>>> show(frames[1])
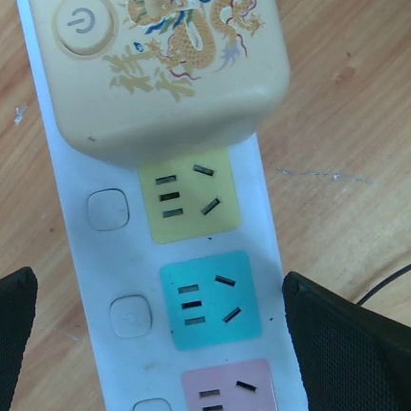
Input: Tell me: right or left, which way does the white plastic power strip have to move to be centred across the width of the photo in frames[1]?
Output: Right.
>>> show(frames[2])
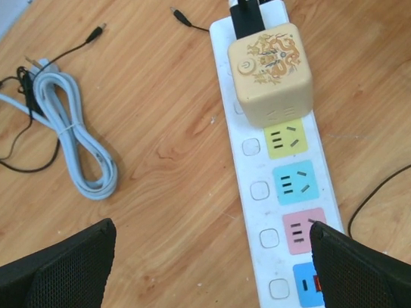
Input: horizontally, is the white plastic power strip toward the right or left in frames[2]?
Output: Right.
